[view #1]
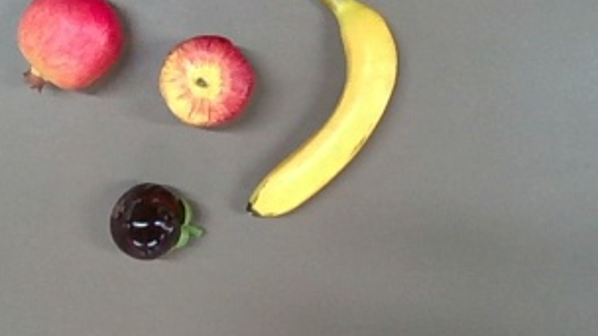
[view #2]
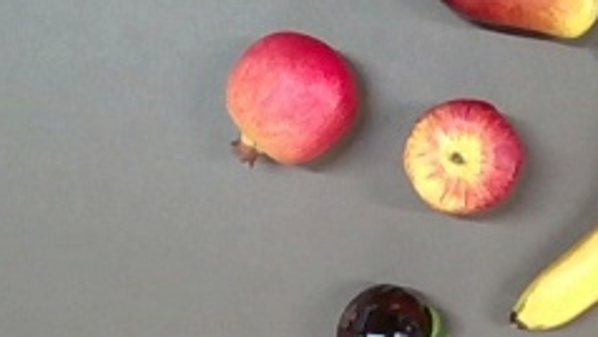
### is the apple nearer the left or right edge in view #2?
right

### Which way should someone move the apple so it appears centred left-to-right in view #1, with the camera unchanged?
right

